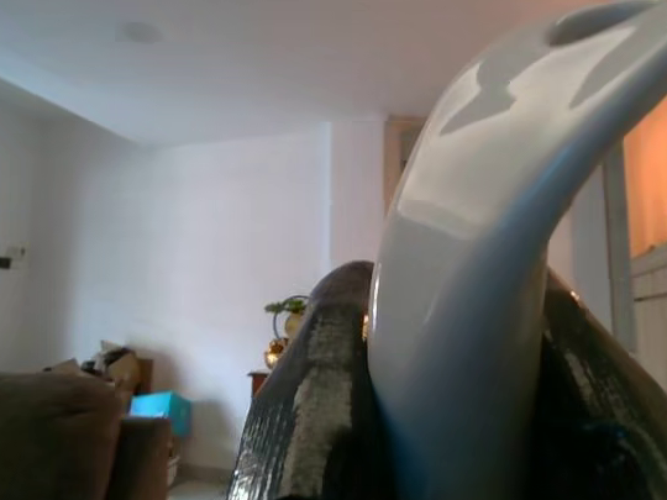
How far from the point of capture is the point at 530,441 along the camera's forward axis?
0.06 m

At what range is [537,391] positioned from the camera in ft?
0.20

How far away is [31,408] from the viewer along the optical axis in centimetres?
85.8

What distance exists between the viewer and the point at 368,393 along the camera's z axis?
2.37 inches

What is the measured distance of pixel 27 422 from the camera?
0.84 meters

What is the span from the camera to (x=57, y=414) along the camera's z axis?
0.85 m

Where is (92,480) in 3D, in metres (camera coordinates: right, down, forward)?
(-0.396, 0.380, 0.829)

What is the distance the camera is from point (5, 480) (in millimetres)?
808

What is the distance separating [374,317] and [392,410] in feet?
0.04

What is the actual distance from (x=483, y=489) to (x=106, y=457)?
3.110 feet

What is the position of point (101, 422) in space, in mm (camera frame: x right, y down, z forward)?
(-399, 299, 870)

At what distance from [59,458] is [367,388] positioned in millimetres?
940

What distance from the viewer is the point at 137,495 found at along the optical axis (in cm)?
88.4

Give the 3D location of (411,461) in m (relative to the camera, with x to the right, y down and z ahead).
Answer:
(0.009, 0.025, 0.058)

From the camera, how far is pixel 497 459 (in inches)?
2.32
